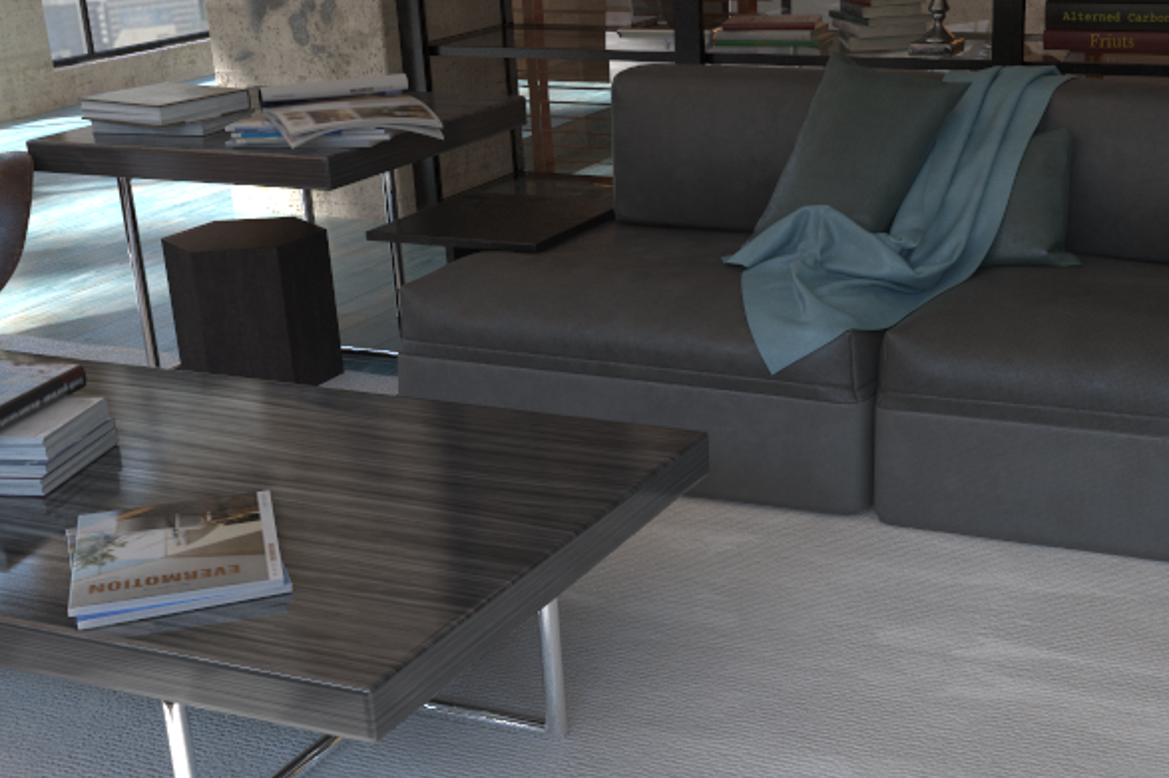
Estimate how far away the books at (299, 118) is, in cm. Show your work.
Edges: (228, 127), (370, 124)
Physical size ≈ 30.4 cm
Size in pixels = √((370 - 228)² + (127 - 124)²) = 142 px
Focal length ≈ 1770 px
Depth = focal length · physical size / size in pixels = 1770 · 30.4 / 142 = 378.9 cm
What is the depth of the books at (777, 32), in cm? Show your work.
Edges: (713, 35), (829, 35)
Physical size ≈ 35.0 cm
Size in pixels = 829 - 713 = 116 px
Depth = focal length · physical size / size in pixels = 1770 · 35.0 / 116 = 534.1 cm
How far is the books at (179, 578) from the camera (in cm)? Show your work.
Edges: (71, 576), (278, 540)
Physical size ≈ 27.1 cm
Size in pixels = √((278 - 71)² + (576 - 540)²) = 210 px
Depth = focal length · physical size / size in pixels = 1770 · 27.1 / 210 = 228.4 cm
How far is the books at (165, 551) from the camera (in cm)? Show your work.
Edges: (70, 574), (277, 536)
Physical size ≈ 27.3 cm
Size in pixels = √((277 - 70)² + (574 - 536)²) = 210 px
Depth = focal length · physical size / size in pixels = 1770 · 27.3 / 210 = 230.1 cm
